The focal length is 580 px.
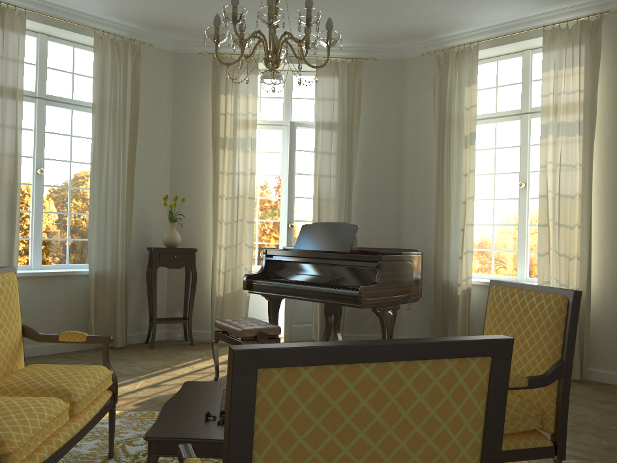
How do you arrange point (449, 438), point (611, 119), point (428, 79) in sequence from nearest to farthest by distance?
point (449, 438) → point (611, 119) → point (428, 79)

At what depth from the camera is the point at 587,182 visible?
5455mm

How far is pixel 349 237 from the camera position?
5.24 meters

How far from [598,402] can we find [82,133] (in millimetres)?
5839

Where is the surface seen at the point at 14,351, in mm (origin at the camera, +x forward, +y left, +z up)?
(3129, 1592, -647)

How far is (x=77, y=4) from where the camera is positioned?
19.4ft

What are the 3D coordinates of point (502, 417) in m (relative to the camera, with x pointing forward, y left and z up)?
(1.36, -0.46, -0.44)

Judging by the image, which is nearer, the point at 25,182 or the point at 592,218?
the point at 592,218

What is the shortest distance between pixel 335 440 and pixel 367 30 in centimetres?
589

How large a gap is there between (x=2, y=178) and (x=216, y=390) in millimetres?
3688

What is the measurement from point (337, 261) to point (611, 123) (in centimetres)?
290

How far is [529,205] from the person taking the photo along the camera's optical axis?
6.28 meters

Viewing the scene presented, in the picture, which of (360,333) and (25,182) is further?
(360,333)

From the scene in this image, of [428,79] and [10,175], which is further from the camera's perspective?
[428,79]

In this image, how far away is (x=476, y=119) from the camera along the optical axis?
621 centimetres

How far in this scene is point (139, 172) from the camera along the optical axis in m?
6.74

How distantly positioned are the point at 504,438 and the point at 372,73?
5327 millimetres

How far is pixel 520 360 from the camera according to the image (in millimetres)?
2883

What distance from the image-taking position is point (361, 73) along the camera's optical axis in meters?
6.92

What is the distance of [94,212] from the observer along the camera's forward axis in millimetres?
6172

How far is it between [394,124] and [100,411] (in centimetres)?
516

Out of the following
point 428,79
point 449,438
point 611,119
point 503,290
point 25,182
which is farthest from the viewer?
point 428,79

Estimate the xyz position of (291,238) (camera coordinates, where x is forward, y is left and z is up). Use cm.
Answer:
(707, 20, -8)
